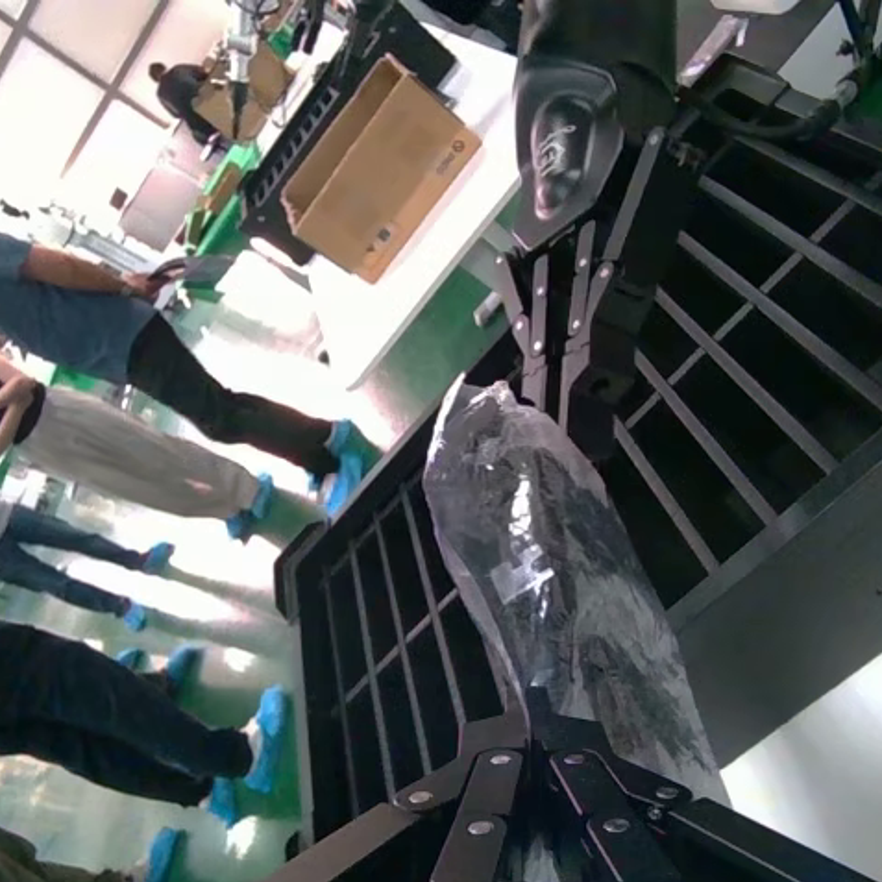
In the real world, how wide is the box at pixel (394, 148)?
29.2 cm

